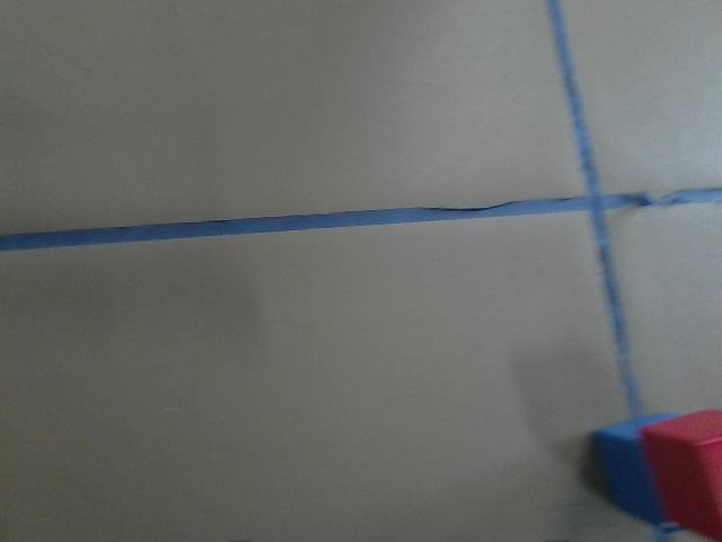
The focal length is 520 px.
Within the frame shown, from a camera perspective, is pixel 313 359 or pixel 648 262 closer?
pixel 313 359

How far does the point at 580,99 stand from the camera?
0.354m

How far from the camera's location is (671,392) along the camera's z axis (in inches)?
13.23

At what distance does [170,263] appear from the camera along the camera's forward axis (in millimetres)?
314

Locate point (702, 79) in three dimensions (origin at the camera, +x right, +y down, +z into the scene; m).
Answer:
(0.240, -0.137, 0.368)

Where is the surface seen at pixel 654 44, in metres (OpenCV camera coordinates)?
(0.207, -0.162, 0.369)

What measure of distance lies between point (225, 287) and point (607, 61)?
0.300 metres

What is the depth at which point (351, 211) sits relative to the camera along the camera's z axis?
1.079ft

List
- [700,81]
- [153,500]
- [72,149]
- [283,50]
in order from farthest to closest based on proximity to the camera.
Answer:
[700,81] → [283,50] → [72,149] → [153,500]

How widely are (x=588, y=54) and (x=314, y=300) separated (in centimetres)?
25.4

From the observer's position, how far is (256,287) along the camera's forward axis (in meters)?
0.316

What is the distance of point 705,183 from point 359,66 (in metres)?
0.248

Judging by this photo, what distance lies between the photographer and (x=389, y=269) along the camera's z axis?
0.324 m

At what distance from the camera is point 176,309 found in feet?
1.017

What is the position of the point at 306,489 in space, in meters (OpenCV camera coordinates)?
(-0.032, 0.124, 0.302)

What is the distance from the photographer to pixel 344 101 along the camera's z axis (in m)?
0.337

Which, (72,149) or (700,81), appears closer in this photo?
(72,149)

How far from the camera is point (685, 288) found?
0.345m

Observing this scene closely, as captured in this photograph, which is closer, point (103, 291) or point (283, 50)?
point (103, 291)

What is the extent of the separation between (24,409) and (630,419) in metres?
0.361

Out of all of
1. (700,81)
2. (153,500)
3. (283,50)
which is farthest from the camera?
(700,81)

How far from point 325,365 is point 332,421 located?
0.033m

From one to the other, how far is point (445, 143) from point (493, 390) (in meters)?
0.158
